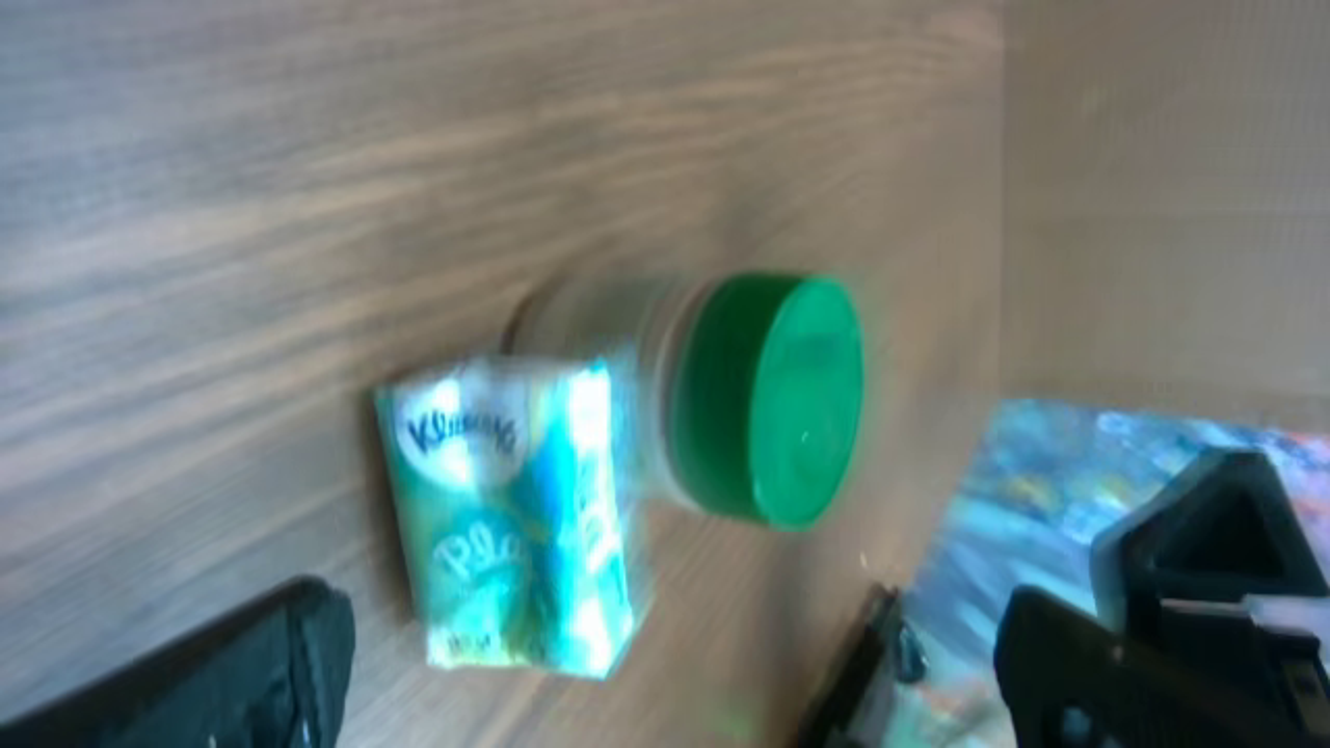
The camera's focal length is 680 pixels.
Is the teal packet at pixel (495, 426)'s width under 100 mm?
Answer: yes
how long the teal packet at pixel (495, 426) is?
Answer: 76 mm
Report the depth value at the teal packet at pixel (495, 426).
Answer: 149 mm
